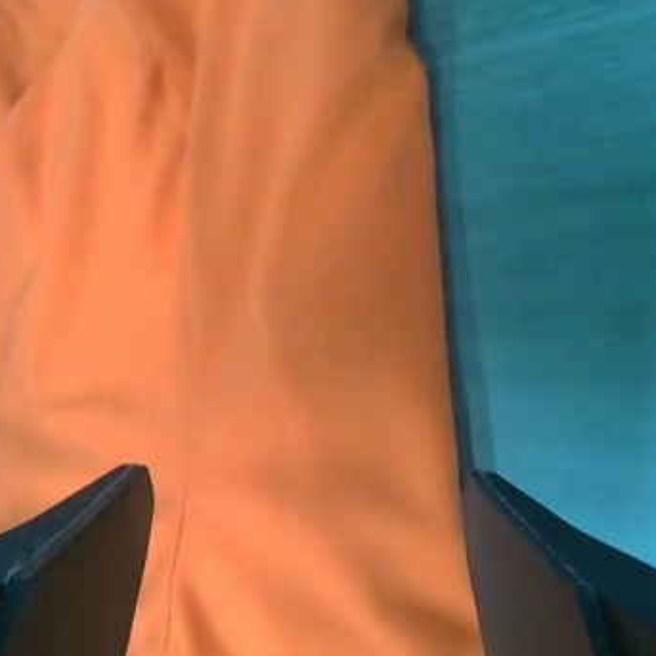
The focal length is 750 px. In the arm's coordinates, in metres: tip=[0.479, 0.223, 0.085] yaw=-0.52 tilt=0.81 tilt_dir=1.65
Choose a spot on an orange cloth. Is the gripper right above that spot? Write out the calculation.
Orange cloth: at (167, 148)
Going straight down, the gripper lands at: (395, 429)
Error right in the image ~ -0.071 m
Error up in the image ~ 0.070 m
Image right, in the arm's axes = (cos(yaw), sin(yaw)) = (cos(-0.52), sin(-0.52)) = (0.868, -0.497)
Image up, in the arm's axes = (-sin(yaw), cos(yaw)) = (0.497, 0.868)
Move = error right * image right + error up * image up = -0.071 * (0.868, -0.497) + 0.070 * (0.497, 0.868) = (-0.027, 0.096) m
New position = tip + move = (0.479, 0.223) + (-0.027, 0.096) = (0.452, 0.319) m
Distance to move = sqrt((-0.027)**2 + 0.096**2) = 0.100 m
Lined up (within 0.02 m)? 0.100 >= 0.02, so no
